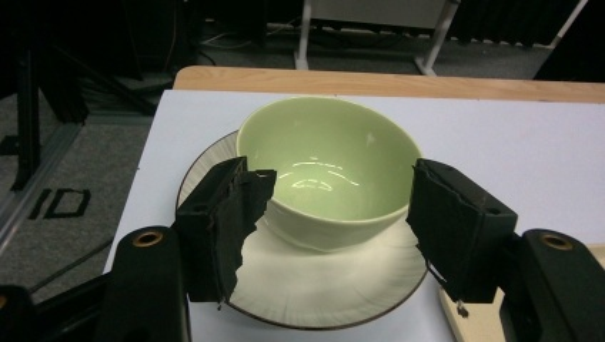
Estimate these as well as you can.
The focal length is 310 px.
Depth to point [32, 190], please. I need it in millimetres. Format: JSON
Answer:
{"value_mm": 959}
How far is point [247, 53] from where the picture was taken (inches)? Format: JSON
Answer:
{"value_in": 65.5}
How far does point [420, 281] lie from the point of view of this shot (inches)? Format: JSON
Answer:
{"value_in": 7.2}
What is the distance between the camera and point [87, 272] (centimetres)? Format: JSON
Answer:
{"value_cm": 80.5}
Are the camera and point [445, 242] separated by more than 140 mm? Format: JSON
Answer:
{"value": false}
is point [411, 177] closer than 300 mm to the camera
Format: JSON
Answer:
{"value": true}
